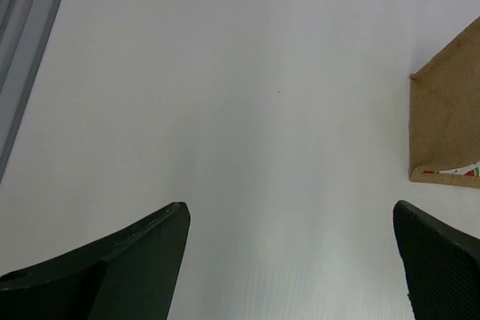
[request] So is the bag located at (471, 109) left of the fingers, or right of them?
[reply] Right.
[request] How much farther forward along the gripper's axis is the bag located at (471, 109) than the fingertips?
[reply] 176 millimetres.
